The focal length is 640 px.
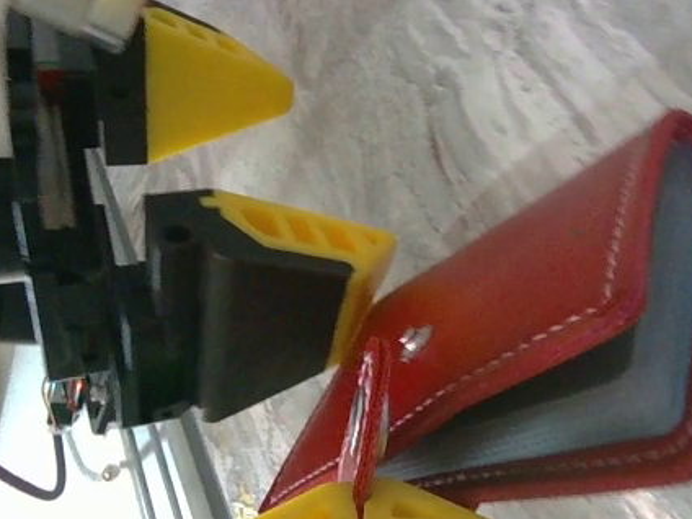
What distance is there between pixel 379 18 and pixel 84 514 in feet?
1.309

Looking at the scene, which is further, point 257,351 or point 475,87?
point 475,87

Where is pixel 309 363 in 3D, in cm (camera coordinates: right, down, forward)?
(-1.0, 2.7, 16.9)

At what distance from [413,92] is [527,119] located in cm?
5.0

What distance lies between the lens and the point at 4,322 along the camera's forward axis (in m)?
0.418

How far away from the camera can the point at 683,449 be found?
3.81 inches

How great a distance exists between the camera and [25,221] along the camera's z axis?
5.61 inches

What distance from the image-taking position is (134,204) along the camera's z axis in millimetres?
426

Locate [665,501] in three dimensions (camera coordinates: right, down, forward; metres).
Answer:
(0.065, 0.049, 0.127)

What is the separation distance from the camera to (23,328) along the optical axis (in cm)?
42.7

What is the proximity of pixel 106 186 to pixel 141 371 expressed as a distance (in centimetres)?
35.8

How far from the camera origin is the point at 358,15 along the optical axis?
9.32 inches

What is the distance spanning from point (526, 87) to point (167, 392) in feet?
0.401

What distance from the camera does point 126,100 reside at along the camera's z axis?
23.1 centimetres

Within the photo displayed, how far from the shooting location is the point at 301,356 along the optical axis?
165 millimetres

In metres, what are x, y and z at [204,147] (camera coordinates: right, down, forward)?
(-0.075, -0.059, 0.341)

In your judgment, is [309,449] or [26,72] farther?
[26,72]

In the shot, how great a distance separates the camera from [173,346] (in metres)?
0.150

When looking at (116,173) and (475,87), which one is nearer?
(475,87)

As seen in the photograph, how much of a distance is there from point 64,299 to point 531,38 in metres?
0.136

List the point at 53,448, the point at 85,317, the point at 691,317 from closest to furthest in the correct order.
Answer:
the point at 691,317, the point at 85,317, the point at 53,448

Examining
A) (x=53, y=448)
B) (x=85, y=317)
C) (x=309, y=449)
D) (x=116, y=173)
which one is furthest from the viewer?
(x=53, y=448)

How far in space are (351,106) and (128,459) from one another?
0.884 feet
